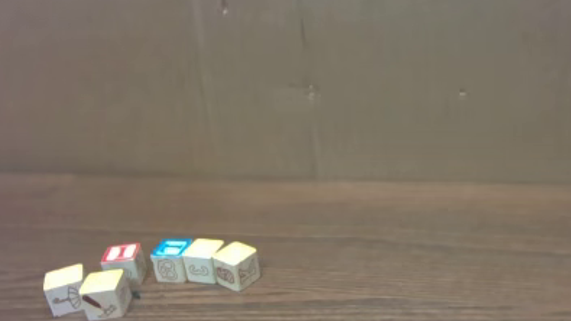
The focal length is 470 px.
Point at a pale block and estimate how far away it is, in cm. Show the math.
Location: (106, 291)
Edge pixels: (102, 272), (109, 316)
Apparent span = √((109 - 102)² + (316 - 272)²) = 45 px
Real span ≈ 3.8 cm
Depth = focal length × real span / apparent span = 470 × 3.8 / 45 = 39.7 cm
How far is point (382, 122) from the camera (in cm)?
60.5
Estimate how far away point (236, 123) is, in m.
0.643
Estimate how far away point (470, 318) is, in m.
0.377
